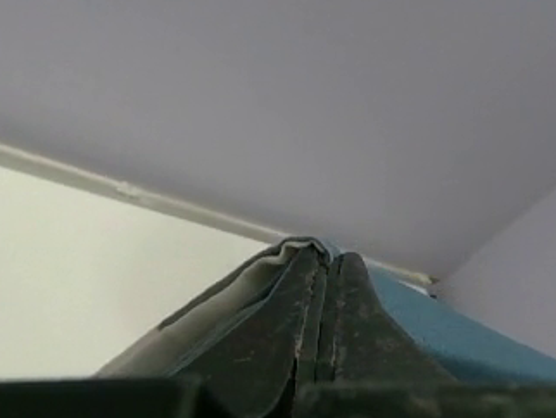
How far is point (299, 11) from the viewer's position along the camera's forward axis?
2.082 ft

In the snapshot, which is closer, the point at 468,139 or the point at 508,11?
the point at 508,11

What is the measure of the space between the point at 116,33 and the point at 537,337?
0.689 m

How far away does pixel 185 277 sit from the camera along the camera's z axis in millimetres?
711

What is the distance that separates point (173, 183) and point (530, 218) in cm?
54.1

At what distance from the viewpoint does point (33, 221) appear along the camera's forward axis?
63.3 cm

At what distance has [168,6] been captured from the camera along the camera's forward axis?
600 millimetres

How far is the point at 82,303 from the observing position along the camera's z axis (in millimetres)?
604

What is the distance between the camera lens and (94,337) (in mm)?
588

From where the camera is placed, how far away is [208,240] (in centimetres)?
77.5

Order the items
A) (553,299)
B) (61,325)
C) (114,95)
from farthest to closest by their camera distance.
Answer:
(553,299), (114,95), (61,325)

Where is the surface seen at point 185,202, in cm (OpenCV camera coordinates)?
(-10.3, -0.7, 78.7)

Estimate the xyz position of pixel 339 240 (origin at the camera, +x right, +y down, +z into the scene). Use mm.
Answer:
(85, 43, 927)

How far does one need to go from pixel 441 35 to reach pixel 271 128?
207 mm

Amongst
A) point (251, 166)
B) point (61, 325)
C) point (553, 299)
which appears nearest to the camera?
point (61, 325)

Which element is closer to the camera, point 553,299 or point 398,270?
point 553,299

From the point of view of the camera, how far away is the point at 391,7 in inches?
25.74

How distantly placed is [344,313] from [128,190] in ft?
2.181

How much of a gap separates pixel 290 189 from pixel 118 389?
2.580ft

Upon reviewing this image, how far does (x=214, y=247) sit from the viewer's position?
0.777 metres

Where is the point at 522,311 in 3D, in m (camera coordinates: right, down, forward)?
(0.357, 0.150, 0.957)

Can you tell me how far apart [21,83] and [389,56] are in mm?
355

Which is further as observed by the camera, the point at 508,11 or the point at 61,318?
the point at 508,11
